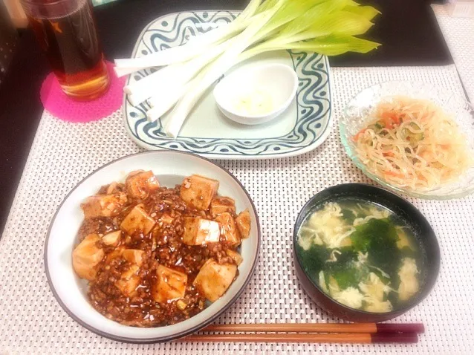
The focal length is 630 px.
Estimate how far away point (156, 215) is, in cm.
53.9
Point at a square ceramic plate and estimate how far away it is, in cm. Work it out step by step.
Position in the image: (208, 114)
Opposite edges: (129, 77), (330, 123)
Apparent span = √((330 − 129)² + (123 − 77)²) = 206 px
Physical span ≈ 21.9 cm
Distance = focal length × physical span ÷ apparent span = 630 × 21.9 ÷ 206 = 67.0 cm
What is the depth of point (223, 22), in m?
0.774
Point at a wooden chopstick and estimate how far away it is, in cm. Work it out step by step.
Position in the image: (307, 337)
Opposite edges: (183, 339), (417, 337)
Apparent span = √((417 − 183)² + (339 − 337)²) = 234 px
Physical span ≈ 19.0 cm
Distance = focal length × physical span ÷ apparent span = 630 × 19.0 ÷ 234 = 51.2 cm
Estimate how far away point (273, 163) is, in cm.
64.1
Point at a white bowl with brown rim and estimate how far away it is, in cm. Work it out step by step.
Position in the image: (74, 219)
Opposite edges: (52, 290), (244, 189)
Apparent span = √((244 − 52)² + (290 − 189)²) = 217 px
Physical span ≈ 18.1 cm
Distance = focal length × physical span ÷ apparent span = 630 × 18.1 ÷ 217 = 52.5 cm
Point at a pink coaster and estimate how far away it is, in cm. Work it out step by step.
Position in the image: (82, 107)
Opposite edges: (41, 102), (122, 97)
Apparent span = √((122 − 41)² + (102 − 97)²) = 81 px
Physical span ≈ 9.0 cm
Distance = focal length × physical span ÷ apparent span = 630 × 9.0 ÷ 81 = 70.0 cm
